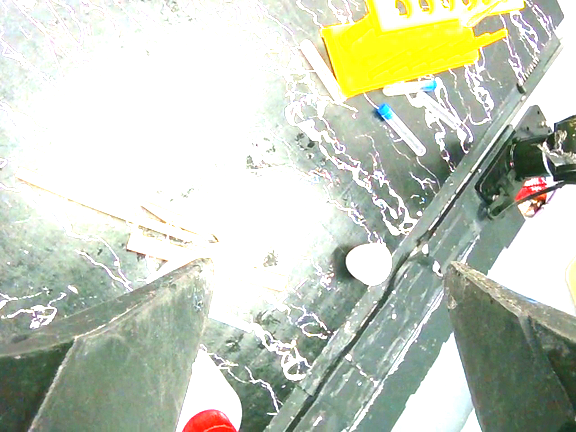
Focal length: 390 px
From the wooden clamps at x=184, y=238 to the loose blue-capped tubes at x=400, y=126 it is 289 mm.
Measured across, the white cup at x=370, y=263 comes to 51 mm.
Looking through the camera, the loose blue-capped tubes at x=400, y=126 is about 486 mm away.
